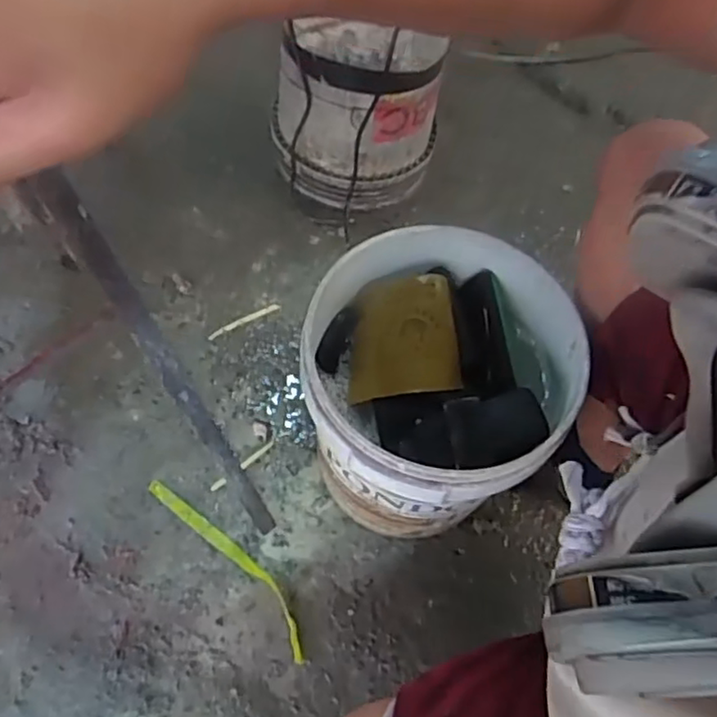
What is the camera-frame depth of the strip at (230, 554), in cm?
87.9
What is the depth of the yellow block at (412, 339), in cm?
77.0
